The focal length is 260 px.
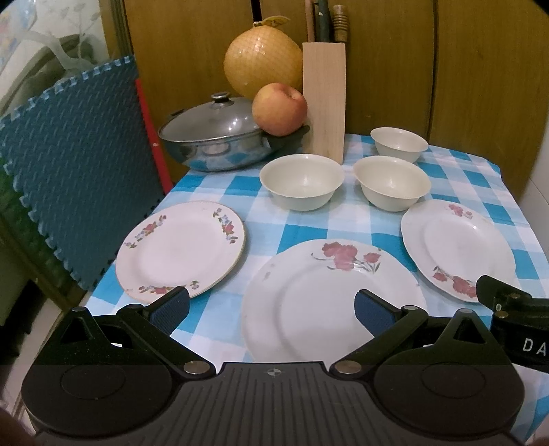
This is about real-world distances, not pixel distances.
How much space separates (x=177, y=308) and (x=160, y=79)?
0.696 metres

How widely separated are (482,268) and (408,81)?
42.0 cm

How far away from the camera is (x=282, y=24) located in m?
0.411

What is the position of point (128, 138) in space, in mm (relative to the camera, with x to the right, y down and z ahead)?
(-476, -311, 700)

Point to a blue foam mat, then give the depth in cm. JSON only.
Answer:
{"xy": [76, 164], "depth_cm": 52.0}

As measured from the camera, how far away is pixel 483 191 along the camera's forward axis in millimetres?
364

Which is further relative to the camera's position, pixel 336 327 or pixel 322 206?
pixel 322 206

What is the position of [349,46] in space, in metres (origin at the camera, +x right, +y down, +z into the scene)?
(0.155, -0.391, 0.416)

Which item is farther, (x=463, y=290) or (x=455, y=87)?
(x=455, y=87)

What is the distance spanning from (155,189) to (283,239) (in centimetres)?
76.3

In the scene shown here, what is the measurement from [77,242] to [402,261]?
0.772 meters

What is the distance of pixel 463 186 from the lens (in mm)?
379

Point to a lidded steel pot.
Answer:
[213,137]

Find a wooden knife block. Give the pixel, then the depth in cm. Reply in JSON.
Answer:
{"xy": [323, 102], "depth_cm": 38.7}

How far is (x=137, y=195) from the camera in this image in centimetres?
80.7

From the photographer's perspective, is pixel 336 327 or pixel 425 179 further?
pixel 425 179

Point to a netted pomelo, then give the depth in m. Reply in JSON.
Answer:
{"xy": [262, 64], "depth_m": 0.363}

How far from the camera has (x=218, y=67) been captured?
0.521 meters

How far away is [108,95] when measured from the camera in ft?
1.837

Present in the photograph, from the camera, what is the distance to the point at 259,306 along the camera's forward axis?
0.235 metres

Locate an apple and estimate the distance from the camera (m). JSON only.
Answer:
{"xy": [279, 110], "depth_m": 0.330}

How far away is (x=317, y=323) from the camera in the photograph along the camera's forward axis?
0.225 meters
